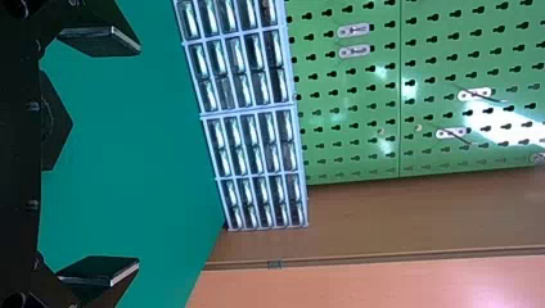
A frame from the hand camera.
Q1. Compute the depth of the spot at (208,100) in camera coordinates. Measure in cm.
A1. About 64.7 centimetres from the camera.

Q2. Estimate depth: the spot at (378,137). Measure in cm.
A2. Somewhere near 78.3 centimetres.

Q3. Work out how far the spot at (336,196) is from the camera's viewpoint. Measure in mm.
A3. That's 841 millimetres.

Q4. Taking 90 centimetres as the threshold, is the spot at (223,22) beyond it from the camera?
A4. No.

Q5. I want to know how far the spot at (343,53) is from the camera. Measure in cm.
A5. About 71.1 centimetres from the camera.

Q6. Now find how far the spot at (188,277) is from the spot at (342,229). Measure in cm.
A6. Estimated: 39.1 centimetres.

